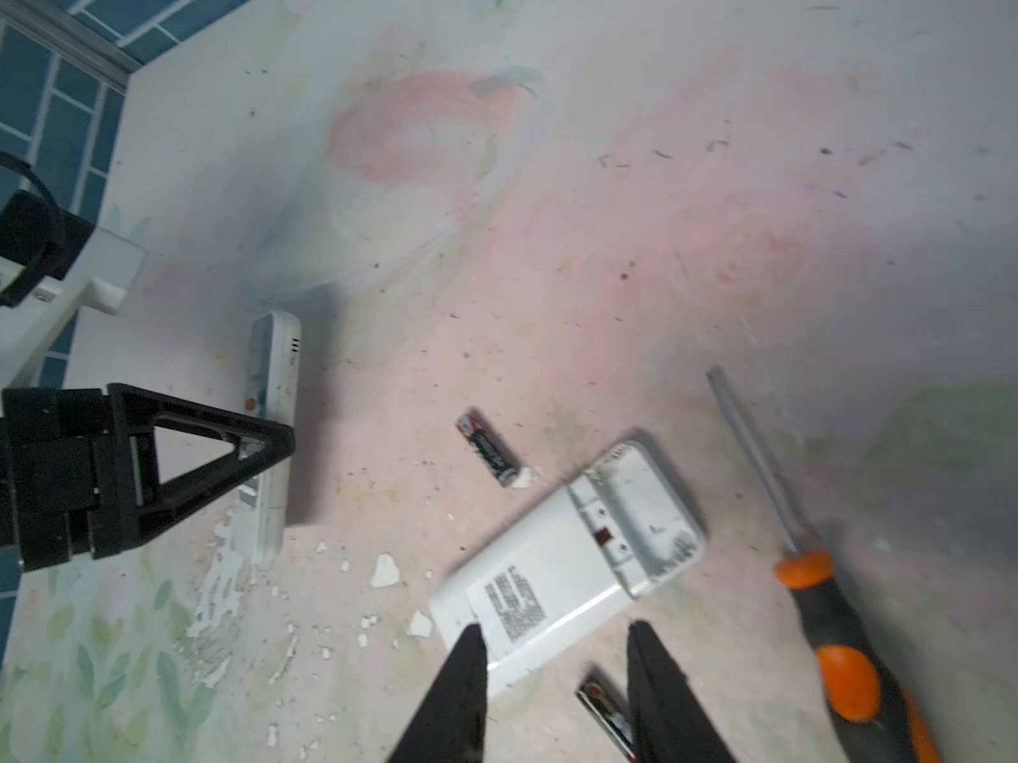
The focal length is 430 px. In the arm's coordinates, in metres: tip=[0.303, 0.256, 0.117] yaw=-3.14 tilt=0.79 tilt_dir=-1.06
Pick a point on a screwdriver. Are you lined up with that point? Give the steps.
Screwdriver: pixel (881, 729)
Where the gripper would land if it went straight down: (644, 577)
Error right in the image ~ 0.073 m
Error up in the image ~ -0.036 m
Image right, in the arm's axes = (cos(yaw), sin(yaw)) = (cos(-3.14), sin(-3.14)) = (-1.000, -0.002)
Image up, in the arm's axes = (-sin(yaw), cos(yaw)) = (0.002, -1.000)
Move = error right * image right + error up * image up = 0.073 * (-1.000, -0.002) + (-0.036) * (0.002, -1.000) = (-0.073, 0.036) m
New position = tip + move = (0.303, 0.256) + (-0.073, 0.036) = (0.230, 0.292) m
Distance to move = sqrt((-0.073)**2 + 0.036**2) = 0.081 m
Lined up (within 0.02 m)? 0.081 >= 0.02, so no
